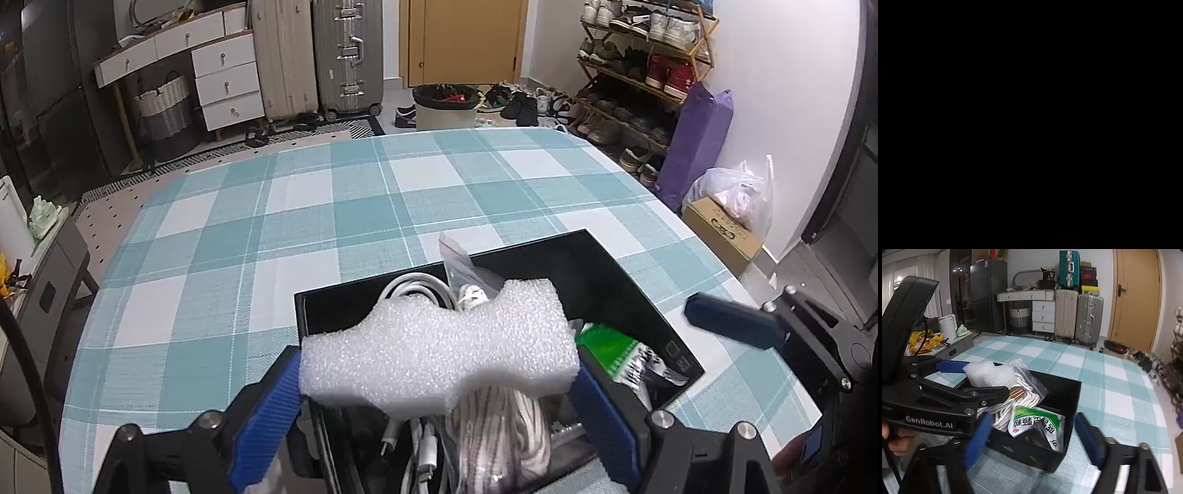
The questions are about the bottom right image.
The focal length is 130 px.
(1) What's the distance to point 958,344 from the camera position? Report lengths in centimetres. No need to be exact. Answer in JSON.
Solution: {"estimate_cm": 99}
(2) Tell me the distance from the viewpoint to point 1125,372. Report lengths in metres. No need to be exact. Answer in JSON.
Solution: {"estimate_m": 0.37}
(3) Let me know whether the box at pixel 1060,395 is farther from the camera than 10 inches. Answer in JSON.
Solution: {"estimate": false}
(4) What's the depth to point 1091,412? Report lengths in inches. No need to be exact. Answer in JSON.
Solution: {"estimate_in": 9}
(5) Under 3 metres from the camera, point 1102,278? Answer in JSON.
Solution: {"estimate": true}
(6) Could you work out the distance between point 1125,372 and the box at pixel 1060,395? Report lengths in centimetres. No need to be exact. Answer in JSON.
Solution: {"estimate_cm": 31}
